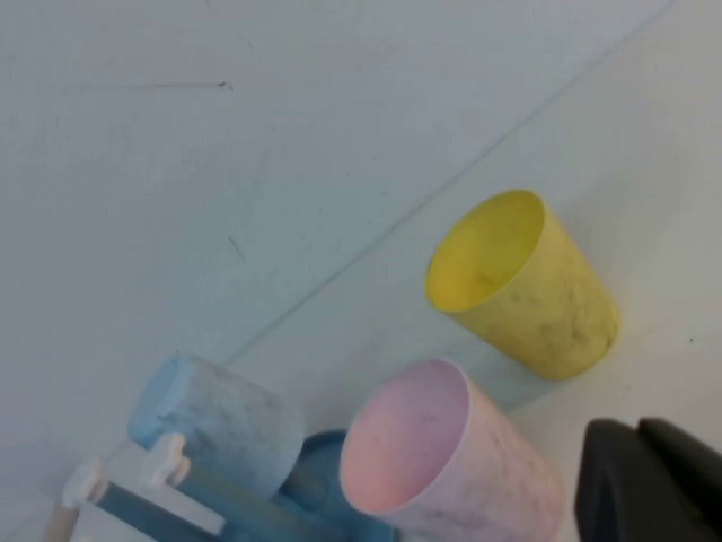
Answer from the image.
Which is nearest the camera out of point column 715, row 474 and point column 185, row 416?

Point column 715, row 474, I think.

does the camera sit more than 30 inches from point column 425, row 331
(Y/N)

N

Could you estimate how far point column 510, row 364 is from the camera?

Somewhere near 16.0 inches.

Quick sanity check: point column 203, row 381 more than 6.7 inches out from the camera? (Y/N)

Y

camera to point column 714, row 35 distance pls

Roughly 17.4 inches from the viewpoint.

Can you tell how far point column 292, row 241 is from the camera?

25.8 inches.

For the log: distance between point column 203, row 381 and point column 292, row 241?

That's roughly 11.1 inches.

